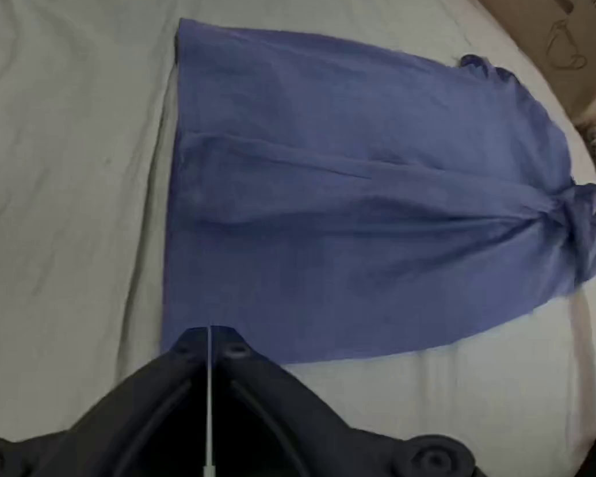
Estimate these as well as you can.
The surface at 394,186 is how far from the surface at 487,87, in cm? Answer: About 34.7 centimetres.
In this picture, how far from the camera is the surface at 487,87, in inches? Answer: About 18.1 inches.
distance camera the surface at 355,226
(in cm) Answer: About 25.7 centimetres.
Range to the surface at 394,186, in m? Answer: About 0.289 metres.
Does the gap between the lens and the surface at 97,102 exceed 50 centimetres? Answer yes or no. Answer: No.
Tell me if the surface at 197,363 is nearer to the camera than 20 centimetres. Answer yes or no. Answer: Yes.
